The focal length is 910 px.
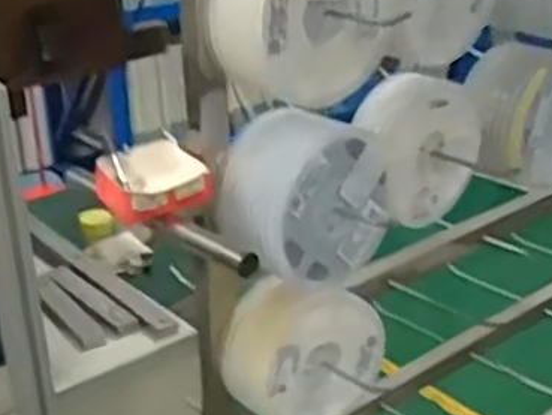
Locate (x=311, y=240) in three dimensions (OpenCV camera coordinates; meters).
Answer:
(0.037, 0.034, 0.949)

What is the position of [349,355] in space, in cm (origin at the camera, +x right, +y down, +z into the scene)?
(8.6, 17.4, 107.1)

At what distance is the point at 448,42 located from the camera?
3.573ft

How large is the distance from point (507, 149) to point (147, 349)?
663mm

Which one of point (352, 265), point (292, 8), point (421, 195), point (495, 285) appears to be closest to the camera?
point (292, 8)

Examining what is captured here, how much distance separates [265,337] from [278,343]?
1.6 cm

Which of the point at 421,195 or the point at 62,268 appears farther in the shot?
the point at 62,268

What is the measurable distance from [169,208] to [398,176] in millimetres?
298

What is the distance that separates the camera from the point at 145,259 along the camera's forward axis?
5.869 feet

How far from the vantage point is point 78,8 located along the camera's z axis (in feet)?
4.528

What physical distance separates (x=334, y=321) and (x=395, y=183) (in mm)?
173

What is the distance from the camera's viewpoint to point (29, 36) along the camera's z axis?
133.9 cm

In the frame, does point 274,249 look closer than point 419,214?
Yes

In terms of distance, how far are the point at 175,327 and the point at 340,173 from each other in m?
0.638

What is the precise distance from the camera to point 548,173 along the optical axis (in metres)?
1.250

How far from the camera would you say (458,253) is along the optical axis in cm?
159.9

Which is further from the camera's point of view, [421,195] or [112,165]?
[421,195]

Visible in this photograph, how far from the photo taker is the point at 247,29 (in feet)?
2.879

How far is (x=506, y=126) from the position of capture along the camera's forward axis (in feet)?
3.895

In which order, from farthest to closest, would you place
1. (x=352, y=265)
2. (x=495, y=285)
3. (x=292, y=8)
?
(x=495, y=285), (x=352, y=265), (x=292, y=8)

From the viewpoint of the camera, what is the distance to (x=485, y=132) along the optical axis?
1173 mm

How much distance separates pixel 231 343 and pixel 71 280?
0.666m

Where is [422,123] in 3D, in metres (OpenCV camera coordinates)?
(0.172, -0.098, 1.094)
